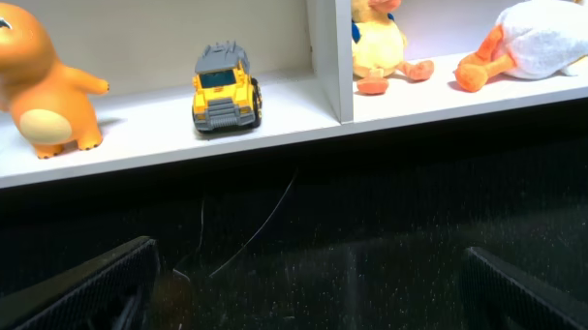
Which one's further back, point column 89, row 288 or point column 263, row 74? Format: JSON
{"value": "point column 263, row 74"}
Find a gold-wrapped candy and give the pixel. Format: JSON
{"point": null}
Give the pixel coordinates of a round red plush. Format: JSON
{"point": null}
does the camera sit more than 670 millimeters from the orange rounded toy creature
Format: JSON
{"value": false}
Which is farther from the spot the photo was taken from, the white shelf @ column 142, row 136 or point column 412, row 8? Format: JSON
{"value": "point column 412, row 8"}
